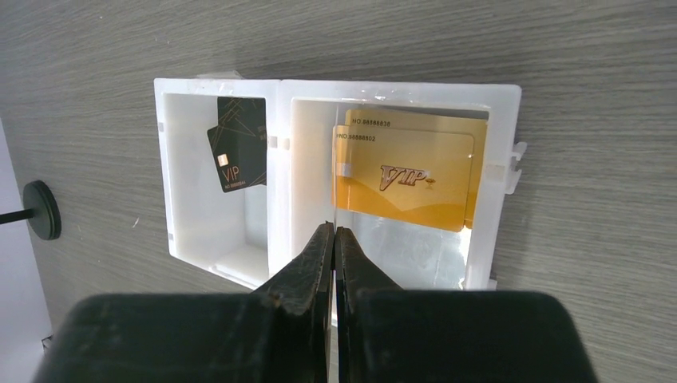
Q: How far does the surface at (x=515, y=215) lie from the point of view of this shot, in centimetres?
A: 21.6 centimetres
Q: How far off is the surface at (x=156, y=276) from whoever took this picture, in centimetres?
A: 46.5 centimetres
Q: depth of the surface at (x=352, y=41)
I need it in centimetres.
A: 24.9 centimetres
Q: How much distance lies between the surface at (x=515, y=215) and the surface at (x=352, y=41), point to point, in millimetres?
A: 163 millimetres
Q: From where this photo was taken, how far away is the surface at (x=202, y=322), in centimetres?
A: 3.2 centimetres
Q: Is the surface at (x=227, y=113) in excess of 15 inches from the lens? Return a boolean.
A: false
